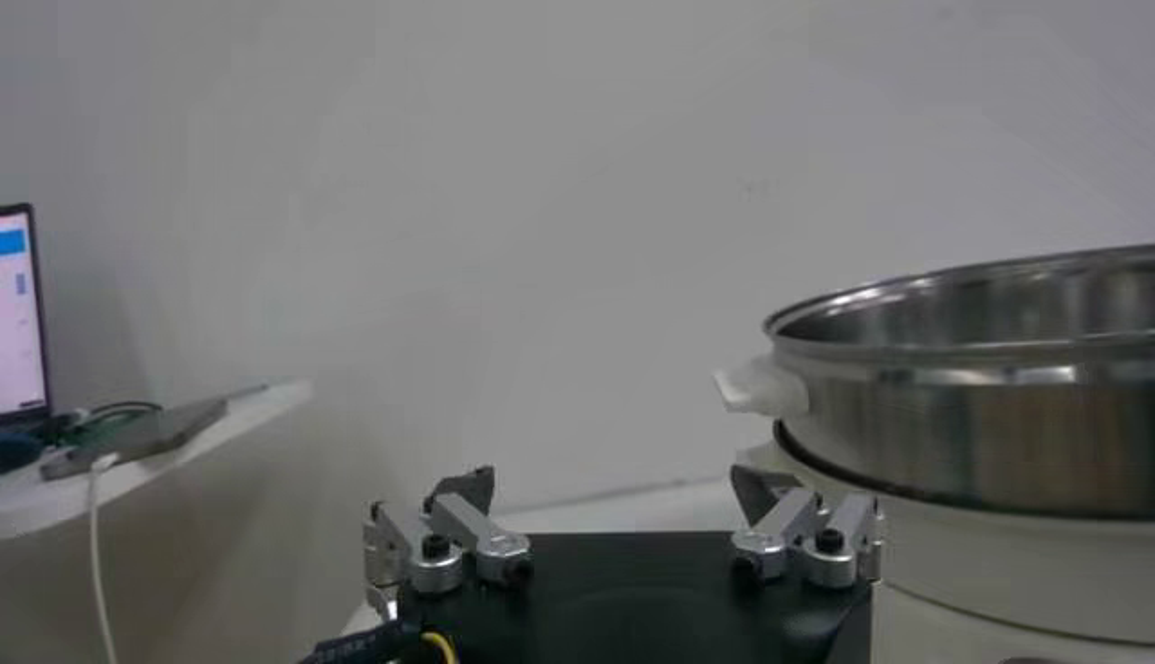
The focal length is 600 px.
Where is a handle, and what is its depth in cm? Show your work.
Position in the image: (760, 388)
Edge pixels: (717, 385), (803, 385)
Span in the image = 803 − 717 = 86 px
Actual span ≈ 5.2 cm
Depth = focal length × actual span ÷ span in the image = 600 × 5.2 ÷ 86 = 36.3 cm
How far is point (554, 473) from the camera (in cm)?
72.1
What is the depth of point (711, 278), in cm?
67.6
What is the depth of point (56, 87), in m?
0.696
